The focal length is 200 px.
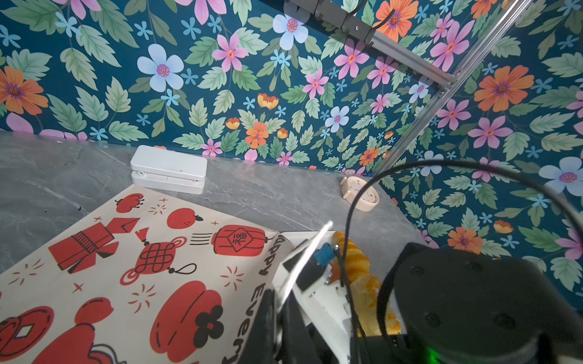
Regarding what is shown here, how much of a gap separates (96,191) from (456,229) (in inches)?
38.93

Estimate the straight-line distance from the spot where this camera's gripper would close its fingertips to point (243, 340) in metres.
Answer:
0.150

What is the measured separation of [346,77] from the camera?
0.587 meters

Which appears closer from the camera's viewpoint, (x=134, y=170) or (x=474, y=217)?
(x=134, y=170)

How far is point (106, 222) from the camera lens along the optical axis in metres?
0.216

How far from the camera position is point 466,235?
2.136 feet

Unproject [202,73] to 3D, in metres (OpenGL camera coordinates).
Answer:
(-0.179, 0.240, -0.472)

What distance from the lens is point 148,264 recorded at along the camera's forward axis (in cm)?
18.9

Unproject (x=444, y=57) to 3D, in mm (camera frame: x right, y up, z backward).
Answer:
(507, 365, -623)

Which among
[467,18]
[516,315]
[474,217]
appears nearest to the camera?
[516,315]

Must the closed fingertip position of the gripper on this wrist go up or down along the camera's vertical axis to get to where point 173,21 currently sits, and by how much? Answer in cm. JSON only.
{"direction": "up", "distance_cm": 35.0}

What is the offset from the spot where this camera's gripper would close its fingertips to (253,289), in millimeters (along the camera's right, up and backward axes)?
(-21, -32, -78)

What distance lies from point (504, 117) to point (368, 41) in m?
0.458

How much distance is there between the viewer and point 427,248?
0.429 ft

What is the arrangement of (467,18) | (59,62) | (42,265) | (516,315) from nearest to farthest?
(516,315)
(42,265)
(59,62)
(467,18)

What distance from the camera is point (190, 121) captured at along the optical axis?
52.9cm

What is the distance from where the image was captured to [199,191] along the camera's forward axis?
466mm

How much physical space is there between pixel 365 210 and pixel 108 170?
2.274ft

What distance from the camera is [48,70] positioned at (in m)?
0.383

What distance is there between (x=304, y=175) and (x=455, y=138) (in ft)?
1.722

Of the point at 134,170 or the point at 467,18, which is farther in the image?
the point at 467,18

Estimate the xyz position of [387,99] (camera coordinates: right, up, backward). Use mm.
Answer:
(361, 266, -679)

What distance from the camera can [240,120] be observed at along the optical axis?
571mm

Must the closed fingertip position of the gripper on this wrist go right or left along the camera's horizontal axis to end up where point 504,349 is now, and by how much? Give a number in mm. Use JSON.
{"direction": "right", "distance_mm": 98}

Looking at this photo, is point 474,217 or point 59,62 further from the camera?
point 474,217

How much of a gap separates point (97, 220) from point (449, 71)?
0.946 m

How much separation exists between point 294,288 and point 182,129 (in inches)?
19.72
